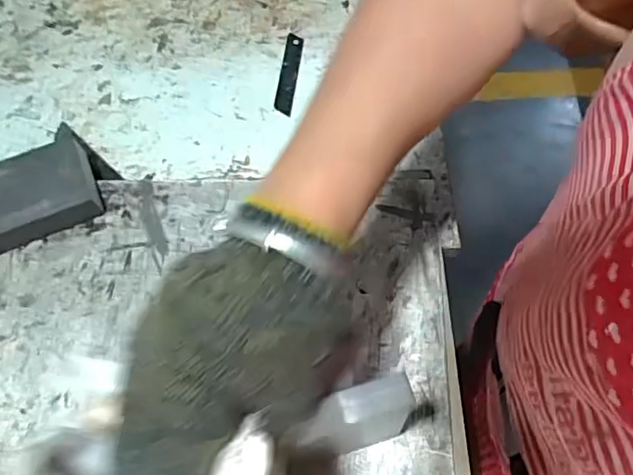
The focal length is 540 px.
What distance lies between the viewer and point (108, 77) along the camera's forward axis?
56.8 cm

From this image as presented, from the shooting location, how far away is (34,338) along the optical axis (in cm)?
42.7

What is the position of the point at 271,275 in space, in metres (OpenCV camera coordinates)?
(-0.018, 0.016, 0.220)

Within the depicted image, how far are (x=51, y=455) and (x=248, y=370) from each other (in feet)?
0.358

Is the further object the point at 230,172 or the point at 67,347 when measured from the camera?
the point at 230,172

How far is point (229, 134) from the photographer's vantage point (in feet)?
1.713

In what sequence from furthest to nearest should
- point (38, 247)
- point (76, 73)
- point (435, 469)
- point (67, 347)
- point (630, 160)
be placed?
point (76, 73) > point (38, 247) > point (67, 347) > point (435, 469) > point (630, 160)

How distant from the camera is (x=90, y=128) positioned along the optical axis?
1.771 feet

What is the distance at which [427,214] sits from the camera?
17.65 inches

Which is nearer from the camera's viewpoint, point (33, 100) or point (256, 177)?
point (256, 177)

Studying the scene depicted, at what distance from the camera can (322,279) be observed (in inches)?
8.94

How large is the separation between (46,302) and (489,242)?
132.7 centimetres

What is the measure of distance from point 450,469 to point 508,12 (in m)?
0.282

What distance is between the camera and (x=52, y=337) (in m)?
0.426

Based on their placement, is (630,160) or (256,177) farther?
(256,177)

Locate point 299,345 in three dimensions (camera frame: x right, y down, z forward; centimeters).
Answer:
(-0.6, 4.4, 21.7)

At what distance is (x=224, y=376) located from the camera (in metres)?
0.204

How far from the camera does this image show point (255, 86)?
21.62 inches

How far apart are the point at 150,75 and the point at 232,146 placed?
0.125 meters

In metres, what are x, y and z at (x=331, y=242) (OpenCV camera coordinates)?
(0.007, 0.003, 0.232)

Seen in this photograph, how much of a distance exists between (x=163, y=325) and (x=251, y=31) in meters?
0.440

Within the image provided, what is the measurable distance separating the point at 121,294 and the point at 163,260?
41 mm

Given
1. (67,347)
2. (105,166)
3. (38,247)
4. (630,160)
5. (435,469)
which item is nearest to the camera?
(630,160)
